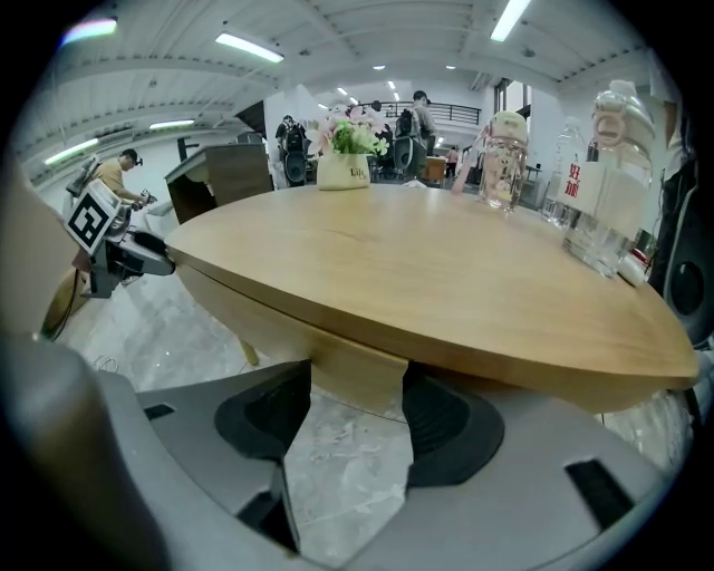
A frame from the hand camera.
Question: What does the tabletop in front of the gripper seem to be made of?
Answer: Light-coloured wood

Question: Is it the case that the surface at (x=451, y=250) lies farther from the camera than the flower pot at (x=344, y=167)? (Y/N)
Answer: N

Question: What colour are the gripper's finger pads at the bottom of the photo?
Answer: Black

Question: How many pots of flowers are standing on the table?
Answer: There is one pot of flowers.

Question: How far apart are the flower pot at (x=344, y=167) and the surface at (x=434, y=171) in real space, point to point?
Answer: Approximately 285.6 centimeters

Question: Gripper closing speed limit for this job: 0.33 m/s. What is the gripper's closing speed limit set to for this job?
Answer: 0.33 m/s

